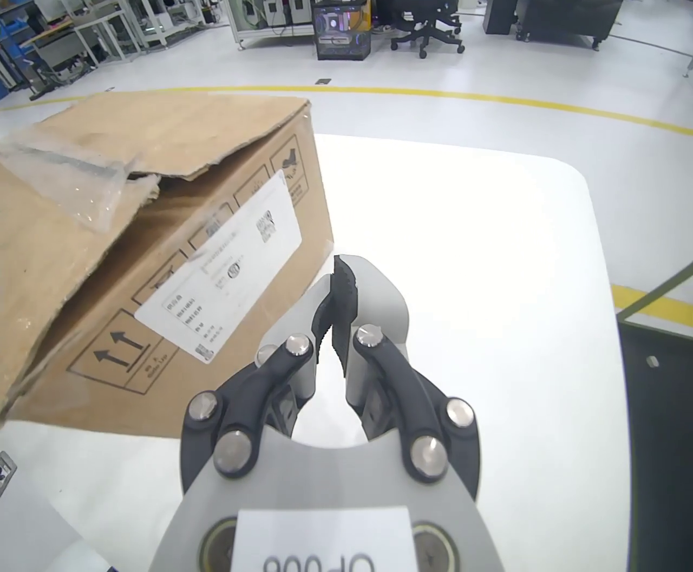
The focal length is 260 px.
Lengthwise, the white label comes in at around 13 cm.
